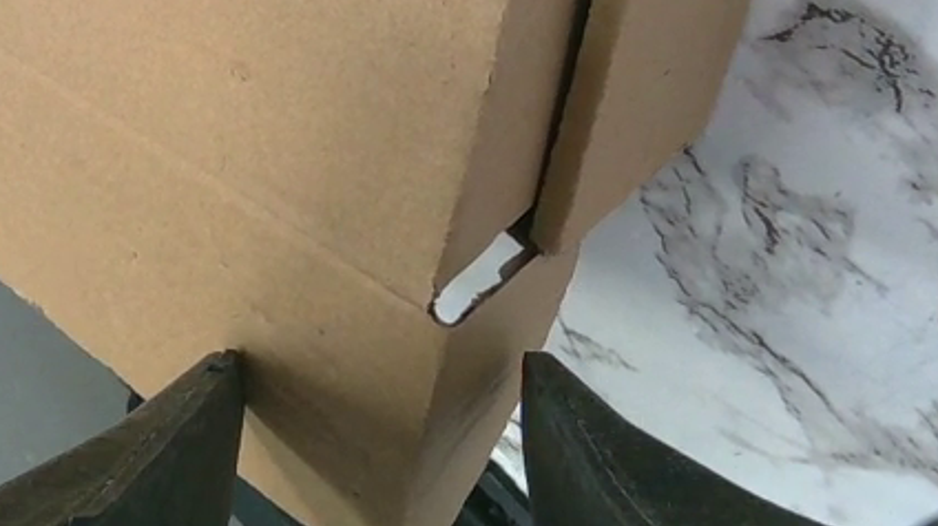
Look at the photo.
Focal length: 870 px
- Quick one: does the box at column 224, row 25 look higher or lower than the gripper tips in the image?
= higher
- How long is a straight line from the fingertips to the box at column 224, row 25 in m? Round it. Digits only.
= 0.06
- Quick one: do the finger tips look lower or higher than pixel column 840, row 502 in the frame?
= higher
